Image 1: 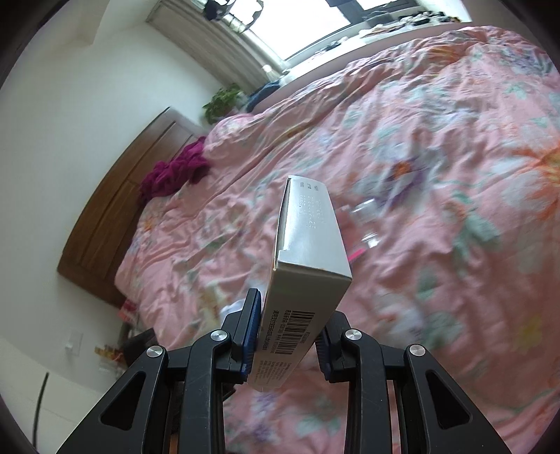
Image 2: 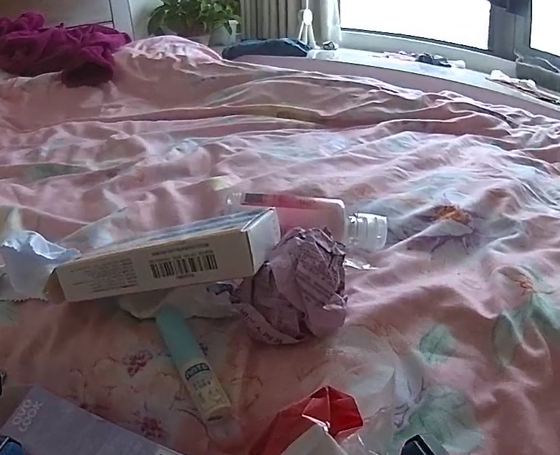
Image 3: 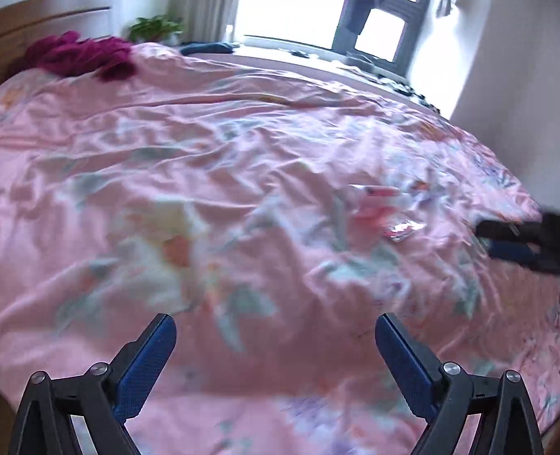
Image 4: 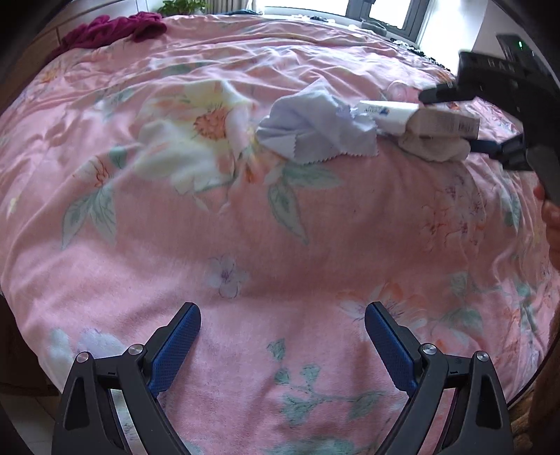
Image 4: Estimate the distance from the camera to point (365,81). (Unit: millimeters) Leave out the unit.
216
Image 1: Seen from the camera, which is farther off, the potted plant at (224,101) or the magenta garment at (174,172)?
potted plant
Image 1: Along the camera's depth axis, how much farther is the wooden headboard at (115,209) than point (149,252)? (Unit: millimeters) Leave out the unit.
208
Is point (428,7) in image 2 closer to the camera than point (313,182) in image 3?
no
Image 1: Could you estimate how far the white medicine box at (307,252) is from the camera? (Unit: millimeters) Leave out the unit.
69
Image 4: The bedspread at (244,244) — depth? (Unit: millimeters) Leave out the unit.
136
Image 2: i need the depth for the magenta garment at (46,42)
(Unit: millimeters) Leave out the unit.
945
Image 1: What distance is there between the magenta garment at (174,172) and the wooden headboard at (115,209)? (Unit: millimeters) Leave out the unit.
503
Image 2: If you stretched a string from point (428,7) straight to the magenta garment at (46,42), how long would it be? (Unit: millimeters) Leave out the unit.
1893
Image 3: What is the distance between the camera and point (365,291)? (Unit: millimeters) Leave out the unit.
247
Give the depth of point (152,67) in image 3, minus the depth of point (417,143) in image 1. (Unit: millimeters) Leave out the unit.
385
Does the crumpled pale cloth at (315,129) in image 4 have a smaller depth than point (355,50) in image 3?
yes
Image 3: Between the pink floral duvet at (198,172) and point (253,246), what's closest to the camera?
point (253,246)
